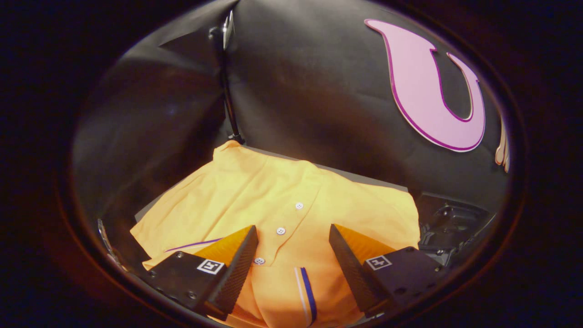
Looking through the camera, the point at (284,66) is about 181 mm away.
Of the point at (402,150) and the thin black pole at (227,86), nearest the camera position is the point at (402,150).
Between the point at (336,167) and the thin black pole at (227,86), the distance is 303 mm.
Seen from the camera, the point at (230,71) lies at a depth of 214 mm.
